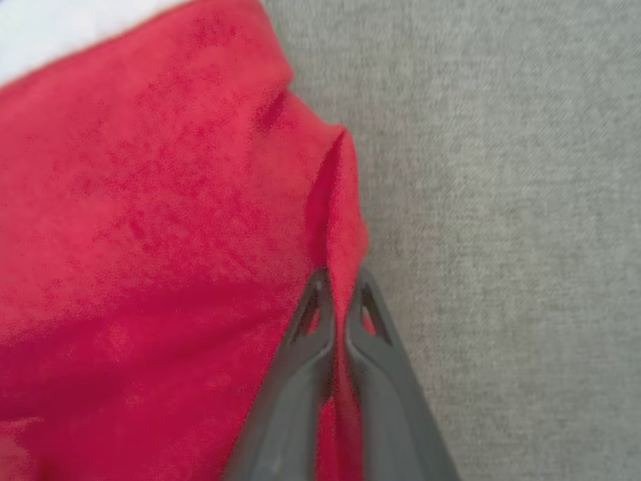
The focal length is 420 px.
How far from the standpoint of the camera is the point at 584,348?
0.341 feet

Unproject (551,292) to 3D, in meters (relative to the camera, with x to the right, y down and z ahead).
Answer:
(0.060, 0.014, 0.106)

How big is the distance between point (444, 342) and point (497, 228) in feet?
0.110

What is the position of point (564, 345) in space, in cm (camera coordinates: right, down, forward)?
(6.3, 2.7, 10.5)

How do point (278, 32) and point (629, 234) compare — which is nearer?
point (629, 234)

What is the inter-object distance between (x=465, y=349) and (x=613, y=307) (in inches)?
1.58

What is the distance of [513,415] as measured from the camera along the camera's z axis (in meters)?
0.106

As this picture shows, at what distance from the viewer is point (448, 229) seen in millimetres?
111

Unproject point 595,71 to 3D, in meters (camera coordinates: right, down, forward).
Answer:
(0.077, -0.048, 0.111)

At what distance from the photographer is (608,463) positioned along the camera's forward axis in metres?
0.102

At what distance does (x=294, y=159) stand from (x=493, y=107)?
0.057m

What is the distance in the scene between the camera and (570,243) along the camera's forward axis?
106 mm

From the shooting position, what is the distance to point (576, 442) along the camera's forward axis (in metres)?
0.103

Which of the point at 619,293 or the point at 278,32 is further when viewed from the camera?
the point at 278,32

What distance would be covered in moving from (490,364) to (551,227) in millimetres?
40

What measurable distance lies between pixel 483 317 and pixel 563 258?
0.026 m

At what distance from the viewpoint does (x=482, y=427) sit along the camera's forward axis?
10.7 cm

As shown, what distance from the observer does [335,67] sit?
122 mm

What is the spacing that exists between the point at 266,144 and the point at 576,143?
0.277ft

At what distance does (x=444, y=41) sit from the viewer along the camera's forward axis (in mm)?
118
